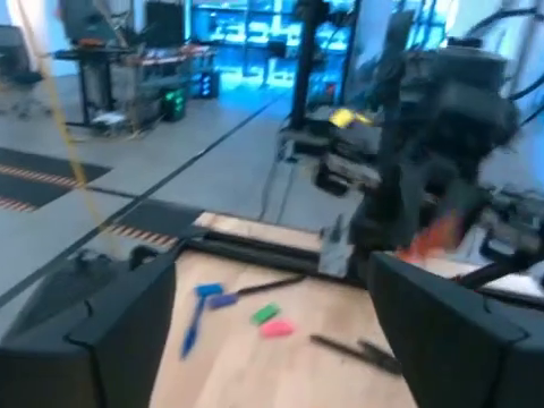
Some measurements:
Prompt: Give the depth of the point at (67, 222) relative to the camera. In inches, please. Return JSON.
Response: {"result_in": 94.7}

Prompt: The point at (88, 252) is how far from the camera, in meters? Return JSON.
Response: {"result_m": 1.171}

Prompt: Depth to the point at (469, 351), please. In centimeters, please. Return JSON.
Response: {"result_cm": 7.0}

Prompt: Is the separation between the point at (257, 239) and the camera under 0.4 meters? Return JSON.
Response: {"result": false}

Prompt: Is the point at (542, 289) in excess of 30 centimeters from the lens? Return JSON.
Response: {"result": true}

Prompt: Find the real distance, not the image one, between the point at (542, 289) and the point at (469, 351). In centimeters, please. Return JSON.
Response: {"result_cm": 84.2}

